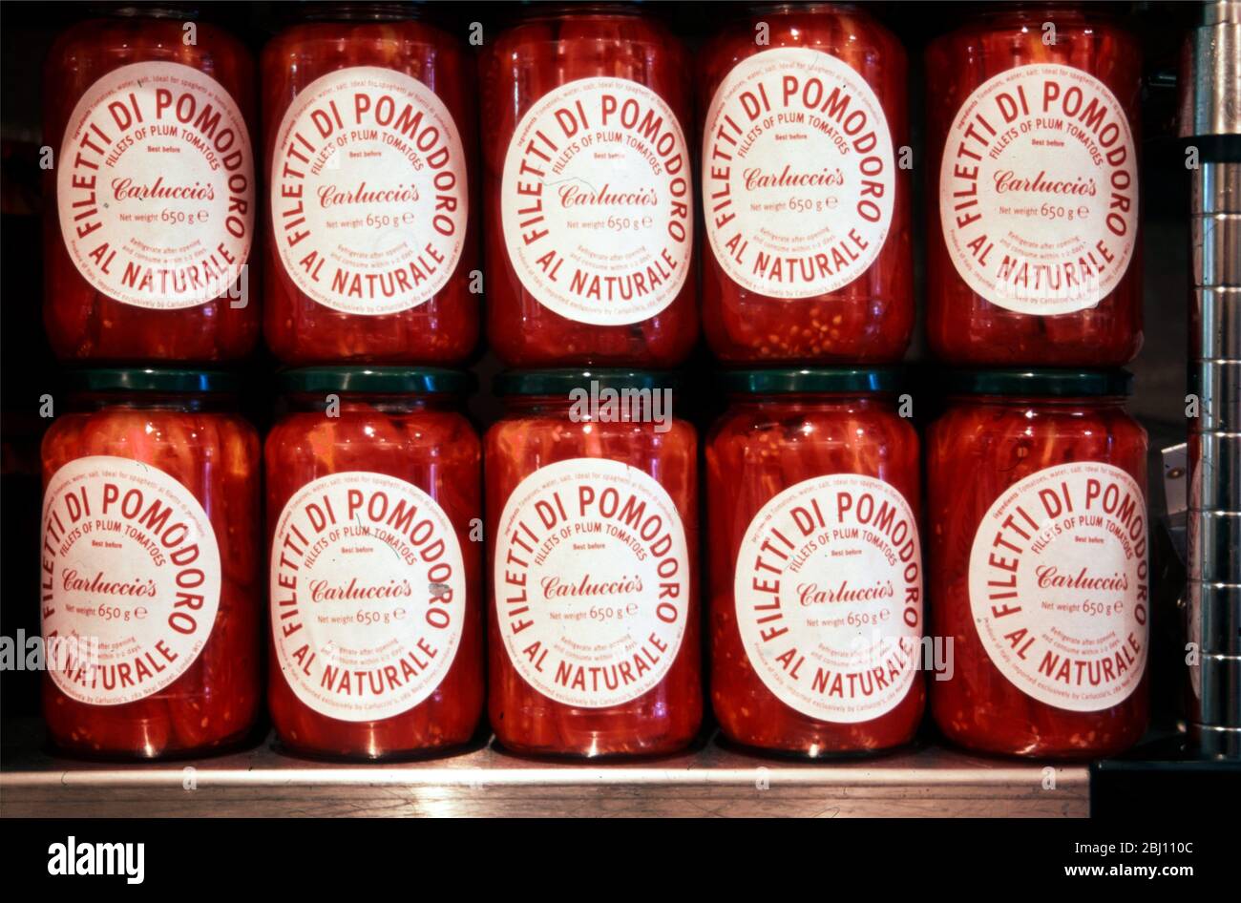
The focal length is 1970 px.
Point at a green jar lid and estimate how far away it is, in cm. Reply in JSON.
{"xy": [1039, 381], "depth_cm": 79.7}
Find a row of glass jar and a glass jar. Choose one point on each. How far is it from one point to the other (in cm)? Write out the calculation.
Row of glass jar: pixel (594, 568), depth ~ 78.9 cm
Glass jar: pixel (373, 564), depth ~ 79.3 cm
Difference across the image ~ 8.9 cm
Depth difference = 79.3 - 78.9 = 0.4 cm
Straight-line distance = sqrt(difference across the image**2 + depth difference**2) = sqrt(8.9**2 + 0.4**2) = 8.9 cm
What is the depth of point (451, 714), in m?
0.805
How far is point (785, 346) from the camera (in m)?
0.799
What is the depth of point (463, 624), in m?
0.807
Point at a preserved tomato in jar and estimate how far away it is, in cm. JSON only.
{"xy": [152, 567], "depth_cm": 79.7}
